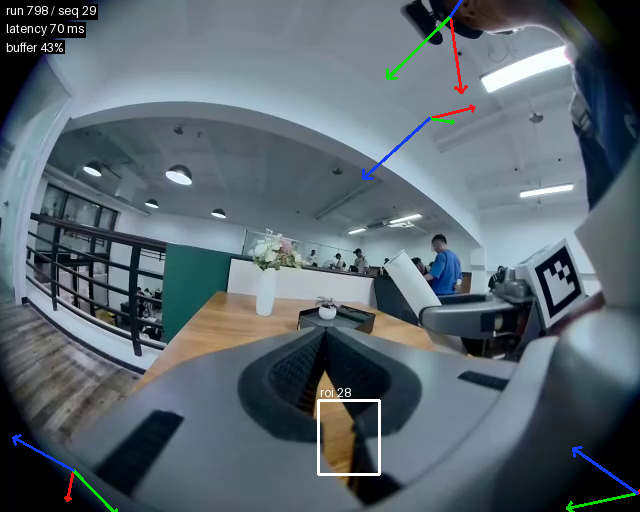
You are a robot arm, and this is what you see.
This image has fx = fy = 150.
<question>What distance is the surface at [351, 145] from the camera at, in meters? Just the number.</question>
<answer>1.25</answer>
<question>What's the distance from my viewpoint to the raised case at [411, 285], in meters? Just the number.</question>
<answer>0.15</answer>
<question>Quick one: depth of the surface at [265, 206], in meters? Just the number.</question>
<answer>4.89</answer>
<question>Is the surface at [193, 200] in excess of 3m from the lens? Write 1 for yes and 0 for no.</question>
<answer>1</answer>
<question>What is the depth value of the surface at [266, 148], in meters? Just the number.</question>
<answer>2.66</answer>
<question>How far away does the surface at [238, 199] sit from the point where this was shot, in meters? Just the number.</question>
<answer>4.53</answer>
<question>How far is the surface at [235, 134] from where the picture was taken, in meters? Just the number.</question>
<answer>2.20</answer>
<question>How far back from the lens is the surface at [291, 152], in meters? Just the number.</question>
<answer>2.79</answer>
